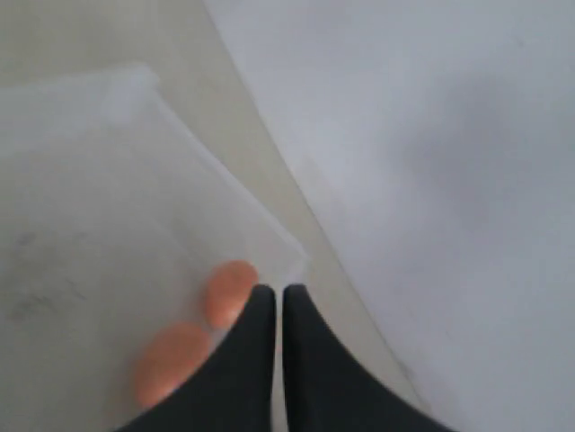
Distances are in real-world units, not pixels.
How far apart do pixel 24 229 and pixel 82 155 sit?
87mm

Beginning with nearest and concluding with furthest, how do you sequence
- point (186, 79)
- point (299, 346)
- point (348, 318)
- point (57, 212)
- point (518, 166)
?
point (299, 346) → point (57, 212) → point (518, 166) → point (348, 318) → point (186, 79)

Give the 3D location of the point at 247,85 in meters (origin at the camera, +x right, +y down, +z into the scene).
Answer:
(-0.054, -0.155, 0.622)

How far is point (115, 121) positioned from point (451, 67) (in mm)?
320

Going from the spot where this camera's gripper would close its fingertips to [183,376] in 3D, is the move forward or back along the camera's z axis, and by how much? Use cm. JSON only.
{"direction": "forward", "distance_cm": 14.2}

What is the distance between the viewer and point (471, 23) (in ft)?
1.36

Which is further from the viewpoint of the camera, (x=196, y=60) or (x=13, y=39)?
(x=196, y=60)

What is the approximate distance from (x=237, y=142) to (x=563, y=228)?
340 millimetres

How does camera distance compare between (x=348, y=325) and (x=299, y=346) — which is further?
(x=348, y=325)

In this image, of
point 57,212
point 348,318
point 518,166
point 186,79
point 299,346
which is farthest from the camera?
point 186,79

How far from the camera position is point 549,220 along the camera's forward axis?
36.6 centimetres

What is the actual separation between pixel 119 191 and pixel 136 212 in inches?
0.91

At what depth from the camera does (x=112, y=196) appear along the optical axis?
360 mm

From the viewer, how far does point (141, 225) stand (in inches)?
14.20

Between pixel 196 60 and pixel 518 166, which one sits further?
pixel 196 60

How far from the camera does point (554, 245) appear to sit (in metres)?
0.36

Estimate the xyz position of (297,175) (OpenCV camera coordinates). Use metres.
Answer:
(0.015, -0.027, 0.553)

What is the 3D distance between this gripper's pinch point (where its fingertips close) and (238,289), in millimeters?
212

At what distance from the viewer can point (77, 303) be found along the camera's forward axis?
0.29 m

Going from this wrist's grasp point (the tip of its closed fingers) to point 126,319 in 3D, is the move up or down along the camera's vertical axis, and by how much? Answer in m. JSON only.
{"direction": "down", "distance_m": 0.052}

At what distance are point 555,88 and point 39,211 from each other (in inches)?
16.07

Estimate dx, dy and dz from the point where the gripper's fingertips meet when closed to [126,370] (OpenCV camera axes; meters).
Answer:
(-0.101, 0.078, 0.163)

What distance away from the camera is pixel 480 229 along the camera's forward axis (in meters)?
0.40

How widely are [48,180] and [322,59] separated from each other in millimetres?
333

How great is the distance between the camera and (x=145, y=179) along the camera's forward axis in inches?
15.56

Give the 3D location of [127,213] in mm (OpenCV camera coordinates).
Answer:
(-128, 14, 359)

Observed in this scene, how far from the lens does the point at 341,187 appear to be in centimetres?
50.7
